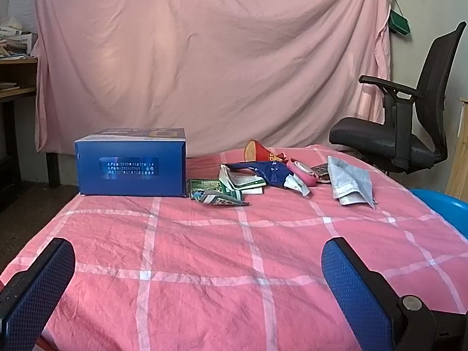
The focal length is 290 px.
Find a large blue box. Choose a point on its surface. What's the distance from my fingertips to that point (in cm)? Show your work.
Where the fingertips would meet: at (195, 232), depth ~ 13.1 cm
Large blue box: at (117, 161), depth ~ 35.2 cm
Forward = object depth - fingertip depth = 35.2 - 13.1 = 22.1 cm
Right of the fingertips ~ -9.8 cm
Down from the fingertips ~ -3.0 cm
Straight-line distance = sqrt(forward**2 + right**2 + down**2) = sqrt(22.1**2 + (-9.8)**2 + (-3.0)**2) = 24.4 cm
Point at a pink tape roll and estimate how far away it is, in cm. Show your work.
Pixel: (301, 169)
Opposite edges: (289, 159), (316, 183)
Size in the image = sqrt((316 - 289)**2 + (183 - 159)**2) = 36 px
True size ~ 5.5 cm
Depth = focal length * true size / size in the image = 290 * 5.5 / 36 = 44.3 cm
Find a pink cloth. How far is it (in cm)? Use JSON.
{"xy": [185, 295], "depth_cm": 21.6}
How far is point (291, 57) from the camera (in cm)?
128.9
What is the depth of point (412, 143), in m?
0.819
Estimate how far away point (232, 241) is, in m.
0.279
